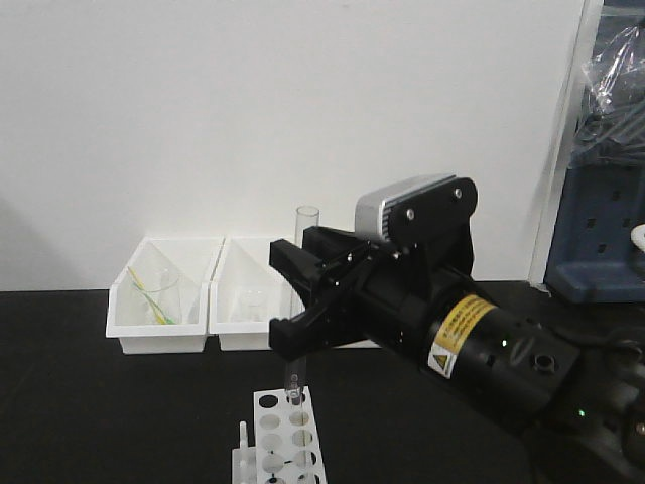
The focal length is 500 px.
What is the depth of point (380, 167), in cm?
92.9
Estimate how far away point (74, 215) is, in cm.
95.3
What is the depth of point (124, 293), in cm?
82.0
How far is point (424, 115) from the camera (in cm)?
89.3
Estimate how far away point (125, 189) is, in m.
0.936
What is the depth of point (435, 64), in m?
0.861
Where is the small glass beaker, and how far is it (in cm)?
(253, 303), 94.4 cm
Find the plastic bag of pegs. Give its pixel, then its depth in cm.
(611, 117), 81.7 cm
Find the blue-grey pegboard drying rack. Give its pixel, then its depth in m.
(593, 259), 0.994 m
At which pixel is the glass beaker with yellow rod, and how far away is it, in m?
(161, 288), 0.985 m
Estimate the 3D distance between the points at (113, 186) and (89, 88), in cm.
17.7
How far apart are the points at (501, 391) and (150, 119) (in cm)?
80.1
